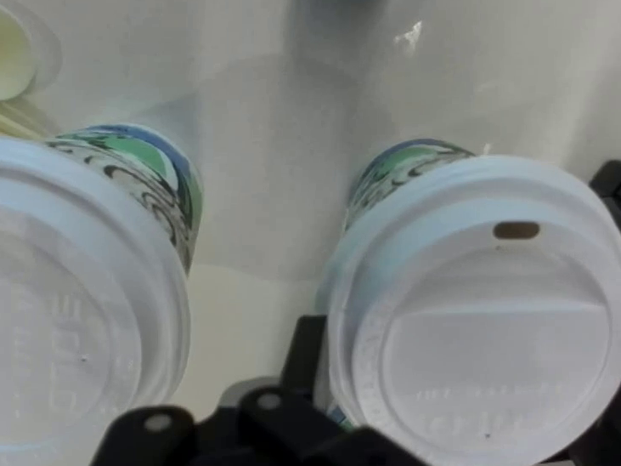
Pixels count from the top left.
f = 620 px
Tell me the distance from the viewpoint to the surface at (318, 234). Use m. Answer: I'd say 0.281 m.
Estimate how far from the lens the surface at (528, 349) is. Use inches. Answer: 6.2 in from the camera.
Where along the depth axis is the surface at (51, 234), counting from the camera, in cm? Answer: It's about 14.9 cm away.
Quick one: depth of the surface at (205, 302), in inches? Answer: Around 11.6 in.
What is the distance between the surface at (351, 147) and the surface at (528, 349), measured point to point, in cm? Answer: Approximately 13.5 cm.
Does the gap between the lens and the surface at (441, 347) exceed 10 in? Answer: No.
